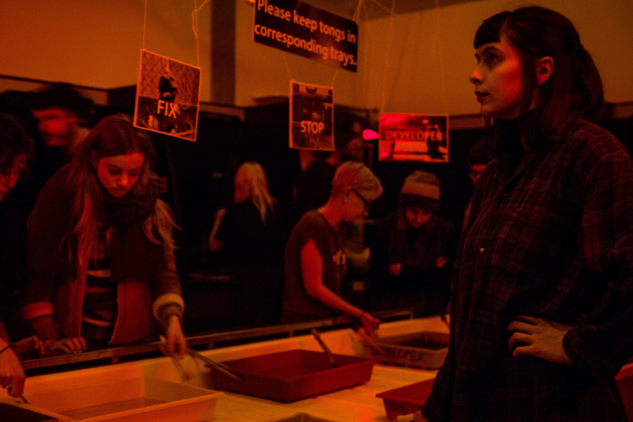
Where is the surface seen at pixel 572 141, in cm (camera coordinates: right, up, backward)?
(47, 13, -138)

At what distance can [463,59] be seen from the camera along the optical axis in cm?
540

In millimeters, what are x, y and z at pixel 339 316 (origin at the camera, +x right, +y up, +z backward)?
(89, -427, -2944)

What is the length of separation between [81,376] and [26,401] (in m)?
0.23

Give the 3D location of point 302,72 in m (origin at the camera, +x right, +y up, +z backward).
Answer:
(-0.11, 1.04, -5.47)

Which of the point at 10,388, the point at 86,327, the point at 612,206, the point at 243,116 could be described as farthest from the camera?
the point at 243,116

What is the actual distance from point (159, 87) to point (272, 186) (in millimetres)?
1551

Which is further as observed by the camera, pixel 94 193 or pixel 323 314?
pixel 323 314

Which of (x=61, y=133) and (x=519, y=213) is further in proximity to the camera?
(x=61, y=133)

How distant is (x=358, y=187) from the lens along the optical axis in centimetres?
319

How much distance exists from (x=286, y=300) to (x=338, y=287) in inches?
8.9

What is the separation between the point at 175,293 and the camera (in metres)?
2.38

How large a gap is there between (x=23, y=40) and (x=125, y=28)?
27.1 inches

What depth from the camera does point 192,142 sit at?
9.49 feet

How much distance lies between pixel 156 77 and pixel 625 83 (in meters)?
4.04

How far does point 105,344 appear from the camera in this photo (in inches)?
85.8

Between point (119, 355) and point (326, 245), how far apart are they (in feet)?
3.78

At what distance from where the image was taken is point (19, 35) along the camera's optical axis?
159 inches

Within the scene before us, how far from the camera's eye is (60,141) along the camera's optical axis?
226cm

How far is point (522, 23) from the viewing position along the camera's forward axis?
1.45 m

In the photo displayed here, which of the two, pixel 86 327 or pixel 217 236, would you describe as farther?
pixel 217 236

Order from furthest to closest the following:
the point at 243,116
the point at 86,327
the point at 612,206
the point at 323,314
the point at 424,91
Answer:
the point at 424,91
the point at 243,116
the point at 323,314
the point at 86,327
the point at 612,206

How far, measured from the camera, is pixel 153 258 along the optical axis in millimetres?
2337
